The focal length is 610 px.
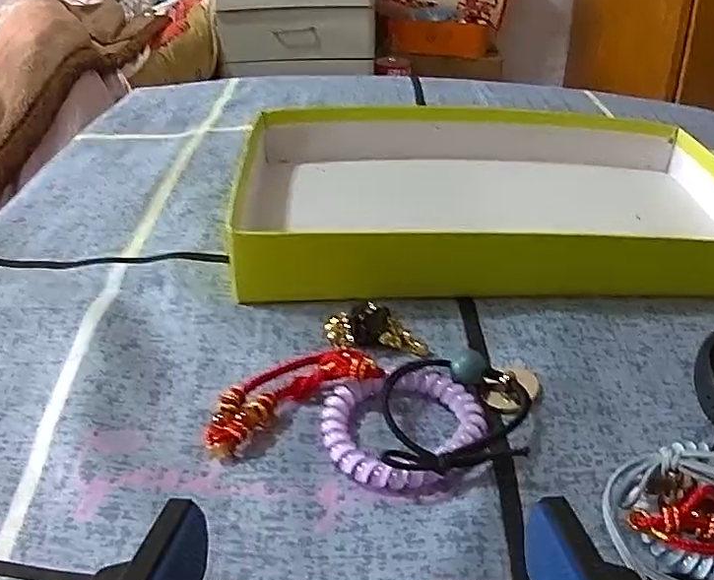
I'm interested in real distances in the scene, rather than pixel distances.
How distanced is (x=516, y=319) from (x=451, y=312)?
0.089 ft

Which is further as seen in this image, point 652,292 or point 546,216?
point 546,216

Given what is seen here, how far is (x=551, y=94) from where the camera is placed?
0.486 meters

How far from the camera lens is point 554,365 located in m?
0.218

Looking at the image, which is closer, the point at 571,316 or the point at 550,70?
the point at 571,316

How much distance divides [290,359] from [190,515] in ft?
0.387

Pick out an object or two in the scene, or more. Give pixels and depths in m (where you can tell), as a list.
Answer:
- shallow yellow-green box [510, 269]: 0.245 m
- white nightstand [294, 2]: 1.313 m
- purple coil ring [372, 447]
- red cord bracelet [273, 397]

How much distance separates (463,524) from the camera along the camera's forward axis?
0.537 ft

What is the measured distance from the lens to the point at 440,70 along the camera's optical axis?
164.7cm

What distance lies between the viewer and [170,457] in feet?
0.610

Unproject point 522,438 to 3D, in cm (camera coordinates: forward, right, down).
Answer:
(19.0, 5.5, 4.8)

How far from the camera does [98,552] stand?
6.03 inches

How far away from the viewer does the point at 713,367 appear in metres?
0.217

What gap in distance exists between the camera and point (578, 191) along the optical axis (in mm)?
338

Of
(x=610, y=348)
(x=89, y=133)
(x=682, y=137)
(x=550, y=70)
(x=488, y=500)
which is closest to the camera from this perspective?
(x=488, y=500)

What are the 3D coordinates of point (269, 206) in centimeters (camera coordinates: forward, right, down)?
(31.4, -4.6, -4.4)

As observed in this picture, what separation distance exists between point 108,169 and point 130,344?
0.594 feet

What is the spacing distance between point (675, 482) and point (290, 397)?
13.0 cm
